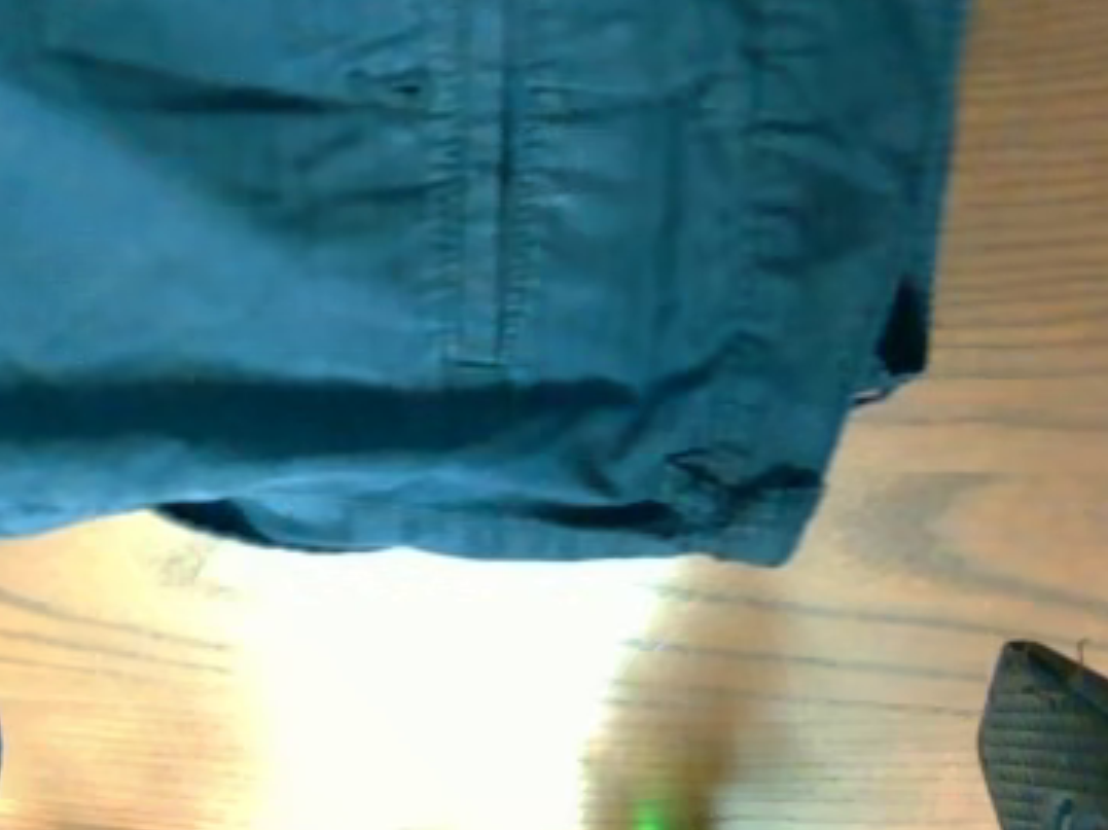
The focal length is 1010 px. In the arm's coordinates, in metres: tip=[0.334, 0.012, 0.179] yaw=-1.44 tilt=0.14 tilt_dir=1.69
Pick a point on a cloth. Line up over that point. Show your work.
Cloth: at (294, 177)
Going straight down, the gripper lands at: (580, 224)
Gap right in the picture: about -0.073 m
Gap up in the picture: about 0.009 m
Picture right, in the arm's axes = (cos(yaw), sin(yaw)) = (cos(-1.44), sin(-1.44)) = (0.130, -0.991)
Picture up, in the arm's axes = (-sin(yaw), cos(yaw)) = (0.991, 0.130)
Move = gap right * picture right + gap up * picture up = -0.073 * (0.130, -0.991) + 0.009 * (0.991, 0.130) = (-0.001, 0.074) m
Target = tip + move = (0.334, 0.012) + (-0.001, 0.074) = (0.333, 0.086) m
Distance to move = sqrt((-0.001)^2 + 0.074^2) = 0.074 m
Already lined up (within 0.02 m)? 0.074 >= 0.02, so no
